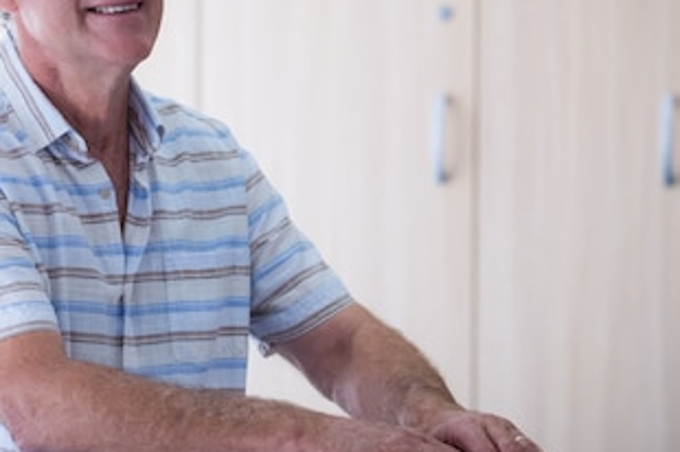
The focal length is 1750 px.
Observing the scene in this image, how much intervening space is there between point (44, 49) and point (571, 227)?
196cm

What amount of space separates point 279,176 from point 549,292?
641mm

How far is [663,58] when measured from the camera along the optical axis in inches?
151

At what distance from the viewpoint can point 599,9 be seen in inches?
150

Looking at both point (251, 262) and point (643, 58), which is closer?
point (251, 262)

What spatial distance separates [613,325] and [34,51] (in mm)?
2044

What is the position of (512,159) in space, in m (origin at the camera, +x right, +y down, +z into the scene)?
(0.37, -0.14, 3.79)

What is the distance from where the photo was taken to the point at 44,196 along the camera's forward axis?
1.94 metres

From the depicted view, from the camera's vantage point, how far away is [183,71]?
3699 millimetres

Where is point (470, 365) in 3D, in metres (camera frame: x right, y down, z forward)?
(0.28, 0.30, 3.79)

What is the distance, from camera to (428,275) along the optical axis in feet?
12.3

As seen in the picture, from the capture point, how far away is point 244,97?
3697 millimetres

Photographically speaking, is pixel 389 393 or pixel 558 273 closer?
pixel 389 393

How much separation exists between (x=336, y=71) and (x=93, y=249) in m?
1.81

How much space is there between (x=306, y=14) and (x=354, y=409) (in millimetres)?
1752

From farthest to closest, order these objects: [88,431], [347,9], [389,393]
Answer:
[347,9], [389,393], [88,431]

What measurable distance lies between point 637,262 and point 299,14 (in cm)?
91

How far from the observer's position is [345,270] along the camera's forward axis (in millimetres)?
3731

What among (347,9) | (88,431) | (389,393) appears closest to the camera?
(88,431)

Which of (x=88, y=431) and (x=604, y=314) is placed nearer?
(x=88, y=431)

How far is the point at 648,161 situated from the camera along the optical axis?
12.6ft

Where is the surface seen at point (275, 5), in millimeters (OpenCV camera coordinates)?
(-137, -468, 3696)

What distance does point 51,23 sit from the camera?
6.78 ft
